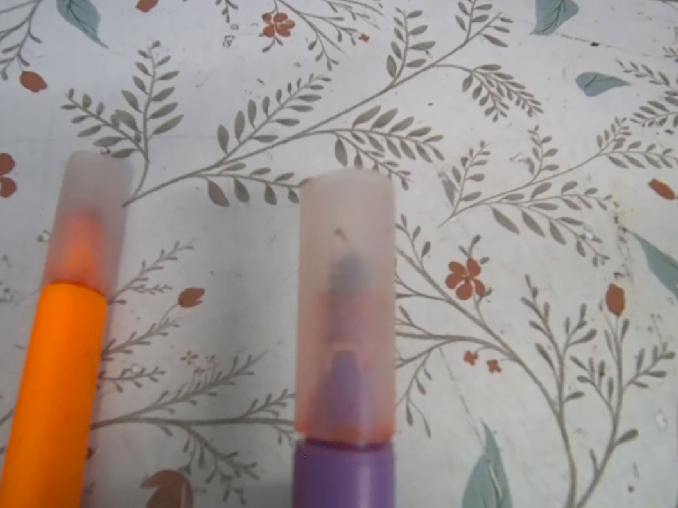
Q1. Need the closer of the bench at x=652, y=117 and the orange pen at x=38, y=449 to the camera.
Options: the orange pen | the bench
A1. the orange pen

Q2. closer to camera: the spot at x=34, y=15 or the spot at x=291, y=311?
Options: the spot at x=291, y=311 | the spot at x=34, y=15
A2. the spot at x=291, y=311

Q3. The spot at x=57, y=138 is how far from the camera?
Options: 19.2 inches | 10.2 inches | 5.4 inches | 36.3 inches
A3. 5.4 inches

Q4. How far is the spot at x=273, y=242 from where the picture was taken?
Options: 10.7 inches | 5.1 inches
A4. 5.1 inches

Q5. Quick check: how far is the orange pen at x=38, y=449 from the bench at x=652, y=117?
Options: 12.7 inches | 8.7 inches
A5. 8.7 inches

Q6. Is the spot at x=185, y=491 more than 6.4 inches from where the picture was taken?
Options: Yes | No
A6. No

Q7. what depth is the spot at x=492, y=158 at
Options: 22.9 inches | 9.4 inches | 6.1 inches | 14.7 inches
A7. 6.1 inches

